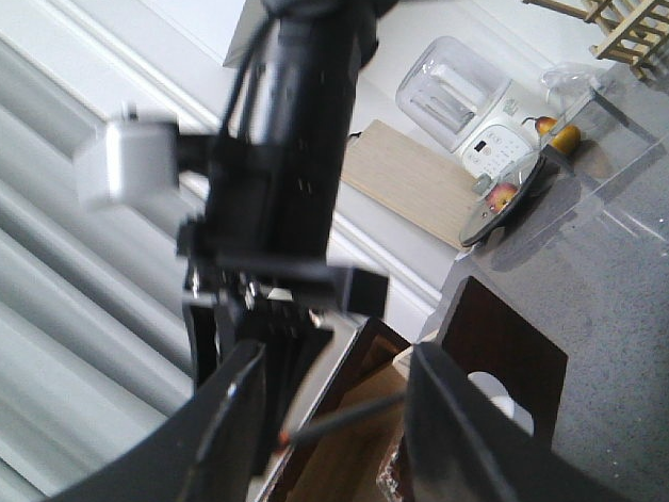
Query: Is the surface at (74,433) at a shallower depth than the surface at (510,50)?
Result: Yes.
Query: How far off is the surface at (182,86) from whoever took this picture? Use a full sentence.
Result: The surface at (182,86) is at a depth of 122.8cm.
Query: I'd like the distance from the camera to the surface at (376,141). Use a full sentence.
Result: Along the camera's viewing axis, the surface at (376,141) is 163.3cm out.
Query: How far away does the surface at (20,451) sit from the point where this was shot? Use a full sentence.
Result: The surface at (20,451) has a depth from the camera of 72.5cm.
Query: Depth reading at the surface at (561,473)? Use a full sentence.
Result: The estimated depth of the surface at (561,473) from the camera is 6.9cm.
Query: Find the distance between the surface at (173,295) and the camera. Use a full sentence.
Result: The distance between the lens and the surface at (173,295) is 98.6cm.
